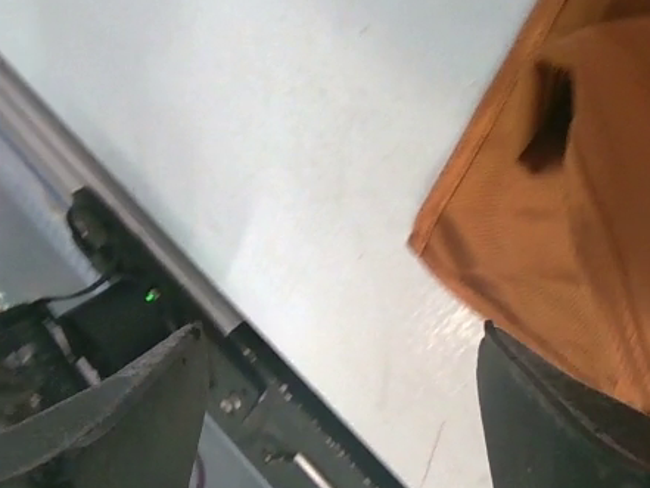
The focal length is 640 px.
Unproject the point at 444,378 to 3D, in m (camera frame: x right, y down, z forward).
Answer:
(0.058, 0.065, 0.305)

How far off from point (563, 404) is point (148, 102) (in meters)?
0.320

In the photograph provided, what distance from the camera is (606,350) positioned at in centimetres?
22.7

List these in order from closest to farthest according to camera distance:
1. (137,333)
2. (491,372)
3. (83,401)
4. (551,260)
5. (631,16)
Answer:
1. (83,401)
2. (491,372)
3. (631,16)
4. (551,260)
5. (137,333)

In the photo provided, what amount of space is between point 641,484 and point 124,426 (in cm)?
6.6

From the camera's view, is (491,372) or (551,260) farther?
(551,260)

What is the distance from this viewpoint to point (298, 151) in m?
0.300

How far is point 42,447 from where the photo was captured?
7.7 centimetres

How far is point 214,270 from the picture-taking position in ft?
1.327

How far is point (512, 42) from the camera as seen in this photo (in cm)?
20.5

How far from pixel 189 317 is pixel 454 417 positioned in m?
0.202

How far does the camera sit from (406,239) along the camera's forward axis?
0.279 metres

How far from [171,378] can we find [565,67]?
146 mm

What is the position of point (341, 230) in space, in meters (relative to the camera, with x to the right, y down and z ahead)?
(0.008, -0.006, 0.306)

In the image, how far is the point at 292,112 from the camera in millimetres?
290

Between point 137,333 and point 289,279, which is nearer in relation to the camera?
point 289,279

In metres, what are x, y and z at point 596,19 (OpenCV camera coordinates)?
(0.079, -0.065, 0.183)

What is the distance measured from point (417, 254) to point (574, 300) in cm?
6.7

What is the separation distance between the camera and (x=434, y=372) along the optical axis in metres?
0.309

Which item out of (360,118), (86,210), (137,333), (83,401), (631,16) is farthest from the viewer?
(86,210)

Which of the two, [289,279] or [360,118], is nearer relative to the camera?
[360,118]

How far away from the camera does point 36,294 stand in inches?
26.28

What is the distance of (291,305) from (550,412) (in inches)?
10.97
